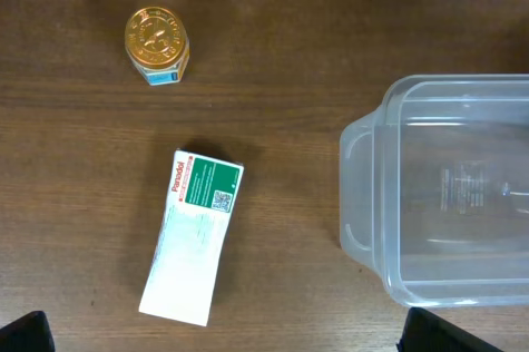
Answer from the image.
For the fingertips to be even with the gold-lidded jar, the arm must advance 18.7 cm.
Ignoring sideways offset, the container at <463, 184> is ahead of the fingertips along the gripper's axis by 21.4 cm.
With respect to the fingers, the container at <463, 184> is located on the right.
The side of the gripper that the gold-lidded jar is on is the left.
